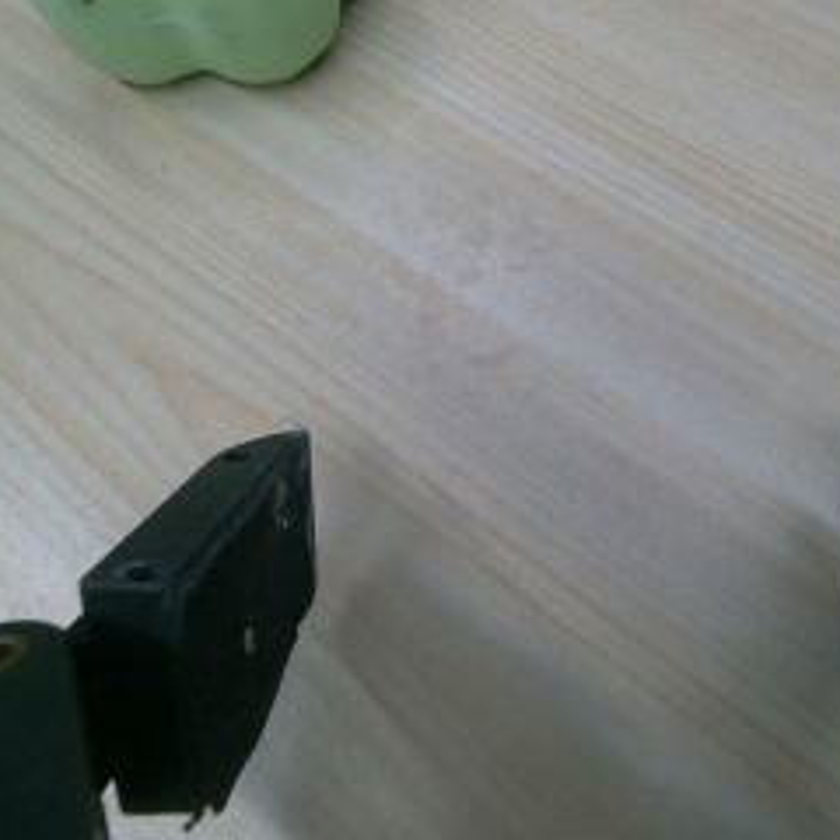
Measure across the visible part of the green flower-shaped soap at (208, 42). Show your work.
True size: about 4.4 cm
Opposite edges: (71, 42), (327, 42)
Size in the image = 327 - 71 = 256 px
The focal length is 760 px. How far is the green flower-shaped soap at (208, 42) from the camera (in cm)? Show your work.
Distance = focal length * true size / size in the image = 760 * 4.4 / 256 = 13.1 cm
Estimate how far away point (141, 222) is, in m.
0.13
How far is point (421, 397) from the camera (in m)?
0.12
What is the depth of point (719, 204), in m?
0.13
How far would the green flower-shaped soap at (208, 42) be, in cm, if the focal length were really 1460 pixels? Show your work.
Distance = focal length * true size / size in the image = 1460 * 4.4 / 256 = 25.1 cm
